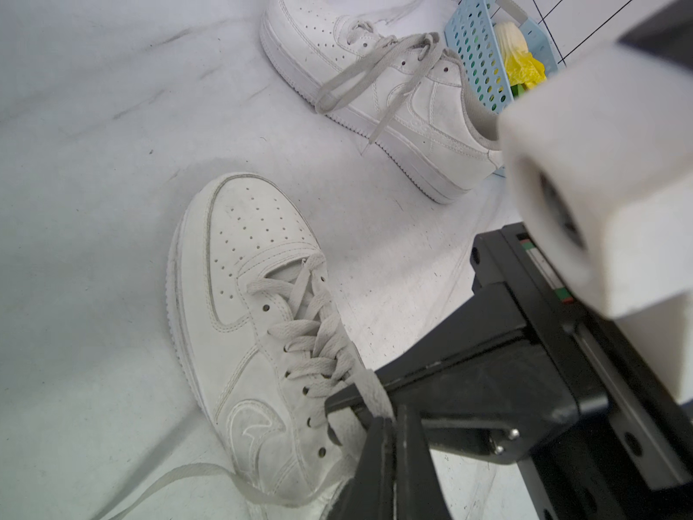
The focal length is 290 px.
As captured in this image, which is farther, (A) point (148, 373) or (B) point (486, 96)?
(B) point (486, 96)

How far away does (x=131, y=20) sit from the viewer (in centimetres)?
24.9

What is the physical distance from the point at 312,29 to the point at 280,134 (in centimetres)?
8.9

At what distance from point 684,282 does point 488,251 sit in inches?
2.95

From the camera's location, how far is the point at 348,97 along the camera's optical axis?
0.914 ft

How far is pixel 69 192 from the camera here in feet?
0.66

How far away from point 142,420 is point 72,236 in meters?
0.11

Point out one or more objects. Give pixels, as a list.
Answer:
- greyish-white flat lace (375,392)

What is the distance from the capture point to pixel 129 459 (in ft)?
0.59

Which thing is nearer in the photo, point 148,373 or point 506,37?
point 148,373

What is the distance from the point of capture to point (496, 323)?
94 millimetres

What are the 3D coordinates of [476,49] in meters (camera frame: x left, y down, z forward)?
(-0.190, -0.287, 0.407)

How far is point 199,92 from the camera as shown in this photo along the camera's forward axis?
257 millimetres

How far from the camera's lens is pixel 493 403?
82mm

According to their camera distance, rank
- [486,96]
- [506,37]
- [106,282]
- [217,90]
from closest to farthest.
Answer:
[106,282] → [217,90] → [486,96] → [506,37]

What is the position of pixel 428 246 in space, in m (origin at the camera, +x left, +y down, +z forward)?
(-0.098, -0.015, 0.333)

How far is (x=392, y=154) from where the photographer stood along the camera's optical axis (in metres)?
0.33

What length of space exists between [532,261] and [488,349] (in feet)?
0.12
